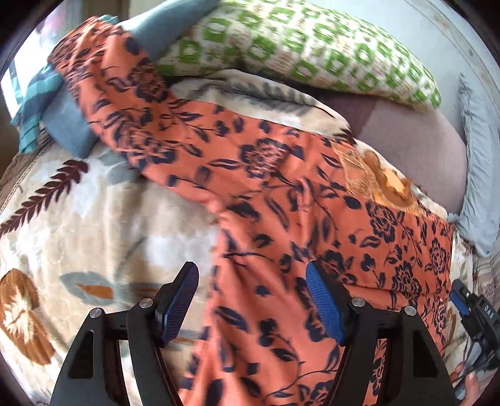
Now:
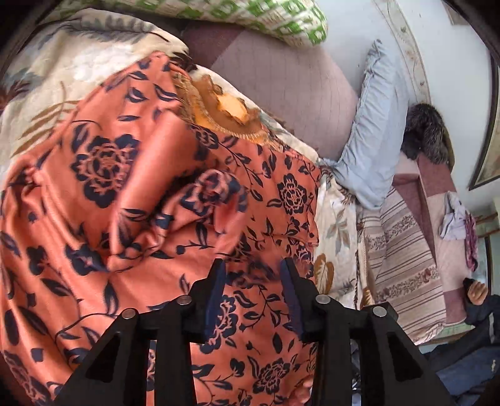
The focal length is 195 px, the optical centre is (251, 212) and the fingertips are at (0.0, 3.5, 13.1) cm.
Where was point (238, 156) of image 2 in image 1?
[407, 230]
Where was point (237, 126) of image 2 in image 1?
[401, 200]
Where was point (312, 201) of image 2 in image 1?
[448, 260]
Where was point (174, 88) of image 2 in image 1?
[356, 166]
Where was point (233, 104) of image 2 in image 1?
[394, 179]
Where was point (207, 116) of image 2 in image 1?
[381, 194]
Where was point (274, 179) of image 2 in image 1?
[427, 246]
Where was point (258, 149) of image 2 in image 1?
[416, 220]
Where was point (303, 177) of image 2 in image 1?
[443, 239]
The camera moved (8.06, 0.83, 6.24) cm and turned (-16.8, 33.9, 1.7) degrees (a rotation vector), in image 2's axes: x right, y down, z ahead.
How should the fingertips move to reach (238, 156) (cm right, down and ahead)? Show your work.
In image 1: (407, 230)
Lens distortion: too large to triangulate
Estimated depth ≈ 23.5 cm
Right of the camera ≈ -1.6 cm
Down from the camera ≈ -7.0 cm
From the fingertips = (right, down, depth) - fingertips = (-1.6, -7.0, 23.5) - (0.0, 3.5, 13.1) = (-1.6, -10.5, 10.4) cm
Would the fingertips close on that exact spot? no
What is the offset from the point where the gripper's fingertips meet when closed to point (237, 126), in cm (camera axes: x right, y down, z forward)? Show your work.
In image 1: (401, 200)
Lens distortion: too large to triangulate
Estimated depth ≈ 23.9 cm
Right of the camera ≈ -1.8 cm
Down from the camera ≈ -11.5 cm
From the fingertips = (right, down, depth) - fingertips = (-1.8, -11.5, 23.9) - (0.0, 3.5, 13.1) = (-1.8, -15.0, 10.8) cm
Would the fingertips close on that exact spot? no
